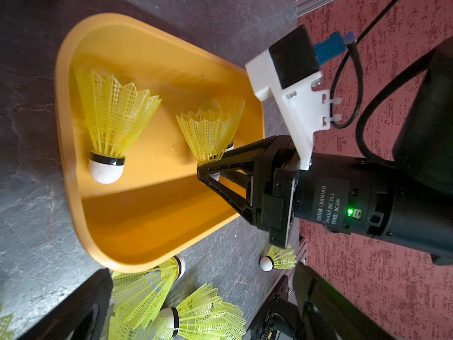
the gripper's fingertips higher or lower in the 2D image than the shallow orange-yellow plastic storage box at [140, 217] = Lower
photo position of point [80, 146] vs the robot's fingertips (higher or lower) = Higher
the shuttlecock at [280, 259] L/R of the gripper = Right
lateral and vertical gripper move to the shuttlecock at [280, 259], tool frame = Right by 17.2 centimeters and down by 27.2 centimeters
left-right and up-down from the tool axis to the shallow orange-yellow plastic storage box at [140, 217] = Left by 6.6 centimeters and down by 4.6 centimeters
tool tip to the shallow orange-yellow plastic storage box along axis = 9.5 centimeters
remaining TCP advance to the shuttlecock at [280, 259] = 23.2 centimeters
